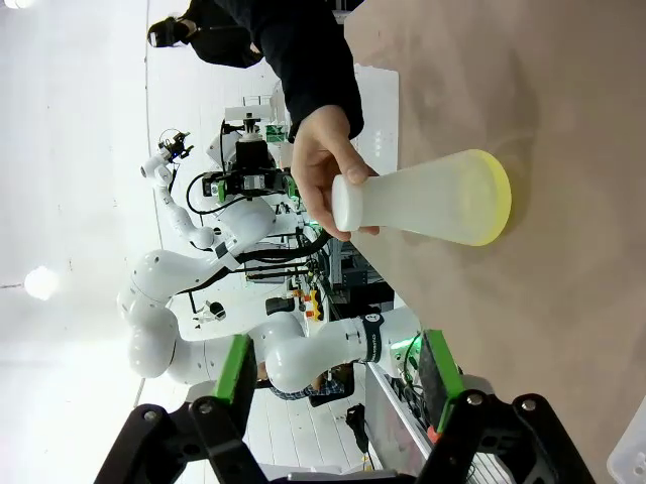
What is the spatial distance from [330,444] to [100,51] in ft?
16.709

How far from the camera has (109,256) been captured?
419.9 cm

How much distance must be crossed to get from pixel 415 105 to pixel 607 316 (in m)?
0.419

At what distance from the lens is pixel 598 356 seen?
0.783 feet

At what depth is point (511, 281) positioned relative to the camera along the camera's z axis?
1.180 feet

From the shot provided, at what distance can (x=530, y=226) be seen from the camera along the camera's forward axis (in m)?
0.322

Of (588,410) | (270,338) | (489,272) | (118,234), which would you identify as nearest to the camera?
(588,410)

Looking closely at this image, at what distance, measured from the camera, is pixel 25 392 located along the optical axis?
2.902 m

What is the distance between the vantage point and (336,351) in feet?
2.755

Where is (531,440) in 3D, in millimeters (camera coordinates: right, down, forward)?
(57, 53, 80)

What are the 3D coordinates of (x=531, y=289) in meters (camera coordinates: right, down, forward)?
(0.209, 0.042, 0.328)

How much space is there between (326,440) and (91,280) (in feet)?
11.958

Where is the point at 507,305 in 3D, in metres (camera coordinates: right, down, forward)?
(0.202, 0.063, 0.367)

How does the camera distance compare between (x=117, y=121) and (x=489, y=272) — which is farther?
(x=117, y=121)

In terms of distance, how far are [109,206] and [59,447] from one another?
2.912 meters

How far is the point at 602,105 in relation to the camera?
211 millimetres

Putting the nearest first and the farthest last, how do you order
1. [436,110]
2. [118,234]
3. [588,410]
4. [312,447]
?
[588,410]
[436,110]
[312,447]
[118,234]

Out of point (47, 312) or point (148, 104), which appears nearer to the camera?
point (148, 104)

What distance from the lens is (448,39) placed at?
40.6cm

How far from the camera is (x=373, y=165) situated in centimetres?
63.2

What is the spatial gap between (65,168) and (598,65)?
5088 millimetres

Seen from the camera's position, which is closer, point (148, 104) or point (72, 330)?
point (148, 104)

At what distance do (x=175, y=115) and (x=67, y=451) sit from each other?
3803 millimetres
